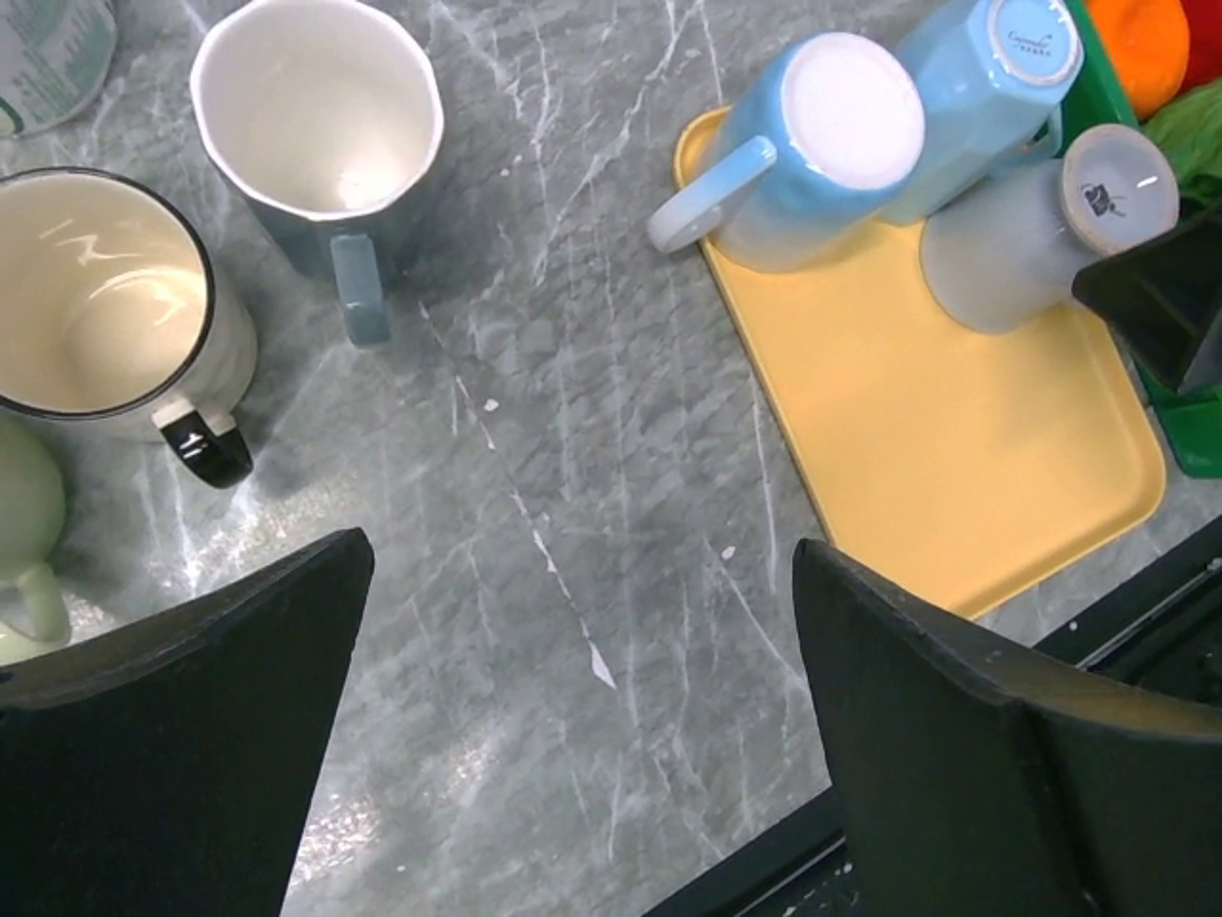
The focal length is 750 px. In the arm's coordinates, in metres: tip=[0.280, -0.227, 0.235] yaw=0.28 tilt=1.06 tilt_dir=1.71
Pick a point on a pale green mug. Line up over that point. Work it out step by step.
Pale green mug: at (31, 486)
Spot straight below the gripper: (488, 569)
Error right in the picture: about -0.181 m
Error up in the picture: about 0.027 m
Picture right, in the arm's axes = (cos(yaw), sin(yaw)) = (cos(0.28), sin(0.28)) = (0.961, 0.276)
Picture up, in the arm's axes = (-sin(yaw), cos(yaw)) = (-0.276, 0.961)
Move = error right * picture right + error up * picture up = -0.181 * (0.961, 0.276) + 0.027 * (-0.276, 0.961) = (-0.181, -0.024) m
Goal = tip + move = (0.280, -0.227) + (-0.181, -0.024) = (0.099, -0.251) m
Length of the move = sqrt((-0.181)^2 + (-0.024)^2) = 0.183 m
Lined up to begin with (within 0.02 m)? 0.183 >= 0.02, so no
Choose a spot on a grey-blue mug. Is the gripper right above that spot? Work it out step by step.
Grey-blue mug: at (316, 100)
Spot straight below the gripper: (488, 569)
Error right in the picture: about -0.079 m
Error up in the picture: about 0.170 m
Picture right, in the arm's axes = (cos(yaw), sin(yaw)) = (cos(0.28), sin(0.28)) = (0.961, 0.276)
Picture up, in the arm's axes = (-sin(yaw), cos(yaw)) = (-0.276, 0.961)
Move = error right * picture right + error up * picture up = -0.079 * (0.961, 0.276) + 0.170 * (-0.276, 0.961) = (-0.123, 0.142) m
Goal = tip + move = (0.280, -0.227) + (-0.123, 0.142) = (0.157, -0.085) m
Length of the move = sqrt((-0.123)^2 + 0.142^2) = 0.188 m
Lined up (within 0.02 m)? 0.188 >= 0.02, so no
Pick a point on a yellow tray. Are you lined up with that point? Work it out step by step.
Yellow tray: at (969, 459)
Spot straight below the gripper: (488, 569)
Error right in the picture: about 0.268 m
Error up in the picture: about 0.066 m
Picture right, in the arm's axes = (cos(yaw), sin(yaw)) = (cos(0.28), sin(0.28)) = (0.961, 0.276)
Picture up, in the arm's axes = (-sin(yaw), cos(yaw)) = (-0.276, 0.961)
Move = error right * picture right + error up * picture up = 0.268 * (0.961, 0.276) + 0.066 * (-0.276, 0.961) = (0.239, 0.137) m
Goal = tip + move = (0.280, -0.227) + (0.239, 0.137) = (0.519, -0.090) m
Length of the move = sqrt(0.239^2 + 0.137^2) = 0.275 m
Lined up (within 0.02 m)? 0.275 >= 0.02, so no
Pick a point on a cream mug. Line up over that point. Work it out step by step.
Cream mug: at (125, 329)
Spot straight below the gripper: (488, 569)
Error right in the picture: about -0.164 m
Error up in the picture: about 0.101 m
Picture right, in the arm's axes = (cos(yaw), sin(yaw)) = (cos(0.28), sin(0.28)) = (0.961, 0.276)
Picture up, in the arm's axes = (-sin(yaw), cos(yaw)) = (-0.276, 0.961)
Move = error right * picture right + error up * picture up = -0.164 * (0.961, 0.276) + 0.101 * (-0.276, 0.961) = (-0.185, 0.052) m
Goal = tip + move = (0.280, -0.227) + (-0.185, 0.052) = (0.095, -0.175) m
Length of the move = sqrt((-0.185)^2 + 0.052^2) = 0.192 m
Lined up to begin with (within 0.02 m)? 0.192 >= 0.02, so no
